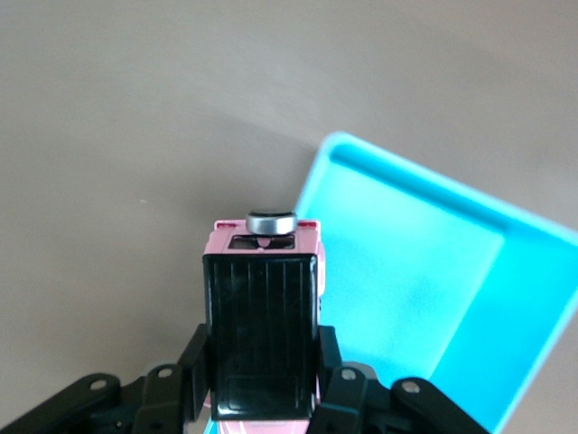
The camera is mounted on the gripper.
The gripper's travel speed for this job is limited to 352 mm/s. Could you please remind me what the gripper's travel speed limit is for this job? The gripper's travel speed limit for this job is 352 mm/s.
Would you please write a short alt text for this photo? A gripper holds a pink and black object beside an open bright blue container on a plain grey-beige surface.
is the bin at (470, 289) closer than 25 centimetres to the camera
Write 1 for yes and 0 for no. 0
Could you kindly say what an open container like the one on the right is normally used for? It is normally used for holding, sorting or storing small items.
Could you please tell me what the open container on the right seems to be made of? Smooth, molded plastic
